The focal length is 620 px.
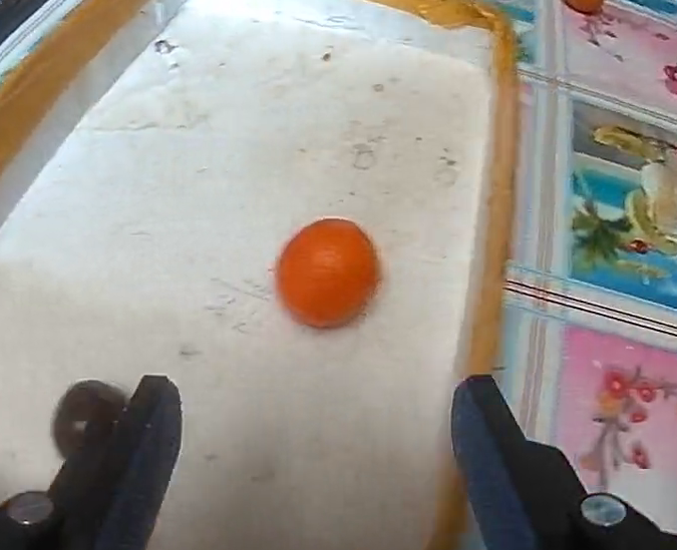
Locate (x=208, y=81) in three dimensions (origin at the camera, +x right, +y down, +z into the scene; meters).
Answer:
(-0.063, -0.093, 0.281)

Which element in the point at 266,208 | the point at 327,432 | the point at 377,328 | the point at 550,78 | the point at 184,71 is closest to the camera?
the point at 327,432

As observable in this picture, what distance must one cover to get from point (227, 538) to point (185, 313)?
0.079 meters

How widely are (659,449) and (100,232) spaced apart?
8.73 inches

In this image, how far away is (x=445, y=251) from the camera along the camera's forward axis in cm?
23.5

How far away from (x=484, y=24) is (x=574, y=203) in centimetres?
10.5

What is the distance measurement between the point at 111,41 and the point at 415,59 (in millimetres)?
156

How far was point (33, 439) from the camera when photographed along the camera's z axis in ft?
0.563

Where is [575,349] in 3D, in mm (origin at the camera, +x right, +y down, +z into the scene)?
(88, 28, 216)

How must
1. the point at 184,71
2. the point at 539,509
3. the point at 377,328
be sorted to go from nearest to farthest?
the point at 539,509 < the point at 377,328 < the point at 184,71

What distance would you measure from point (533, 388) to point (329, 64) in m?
0.188

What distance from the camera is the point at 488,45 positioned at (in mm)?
297

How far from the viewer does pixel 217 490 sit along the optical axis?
172 mm

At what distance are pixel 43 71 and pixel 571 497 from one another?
23.5 cm

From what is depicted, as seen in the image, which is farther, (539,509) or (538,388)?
(538,388)

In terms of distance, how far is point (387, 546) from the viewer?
0.548 feet

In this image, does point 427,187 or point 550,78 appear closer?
point 427,187

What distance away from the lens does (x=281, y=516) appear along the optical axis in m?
0.170

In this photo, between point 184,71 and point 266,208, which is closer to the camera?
point 266,208

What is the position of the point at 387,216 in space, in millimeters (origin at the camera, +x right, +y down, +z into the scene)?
(20, -23, 243)

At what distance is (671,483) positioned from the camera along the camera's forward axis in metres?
0.186

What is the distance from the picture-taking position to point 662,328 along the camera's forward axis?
0.226 m

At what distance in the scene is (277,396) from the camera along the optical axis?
0.633 ft
